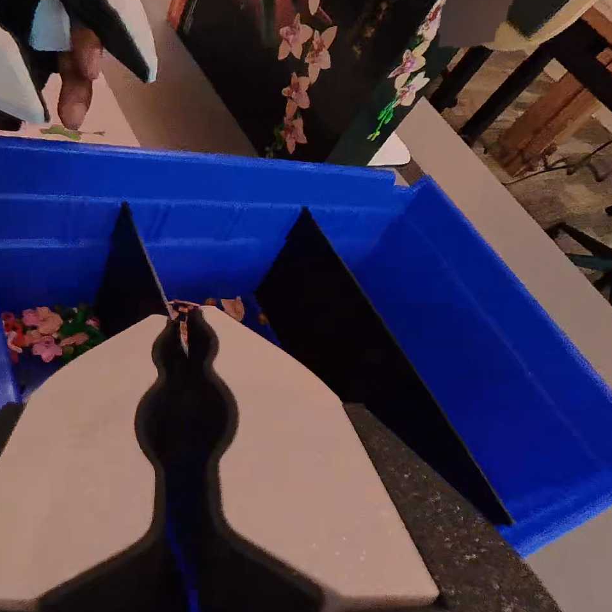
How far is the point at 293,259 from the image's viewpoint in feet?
1.09

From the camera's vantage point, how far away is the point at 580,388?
31.3cm

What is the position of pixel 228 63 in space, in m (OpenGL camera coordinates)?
(-0.079, 0.218, -0.492)

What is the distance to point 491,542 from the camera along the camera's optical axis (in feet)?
0.24

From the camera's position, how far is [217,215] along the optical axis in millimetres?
295

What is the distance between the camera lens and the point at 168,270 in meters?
0.30

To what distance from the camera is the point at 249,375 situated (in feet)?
0.33

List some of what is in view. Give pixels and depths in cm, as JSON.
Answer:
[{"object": "bin", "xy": [175, 160], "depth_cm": 25.2}]

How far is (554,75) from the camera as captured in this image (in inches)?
162.47

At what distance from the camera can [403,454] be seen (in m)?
0.09
